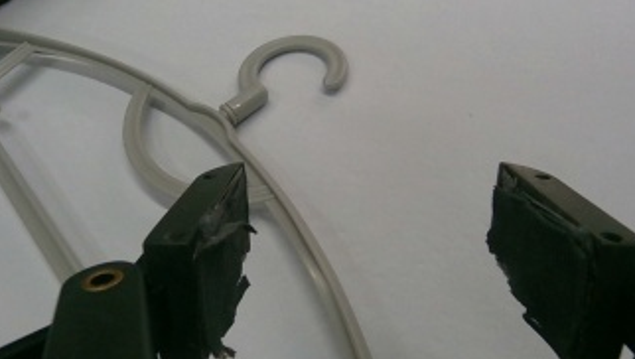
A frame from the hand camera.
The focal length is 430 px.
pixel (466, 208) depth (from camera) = 7.6 in.
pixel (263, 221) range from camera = 8.0 in.
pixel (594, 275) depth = 2.7 in.
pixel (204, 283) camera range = 2.9 in.
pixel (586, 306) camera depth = 2.7 in.
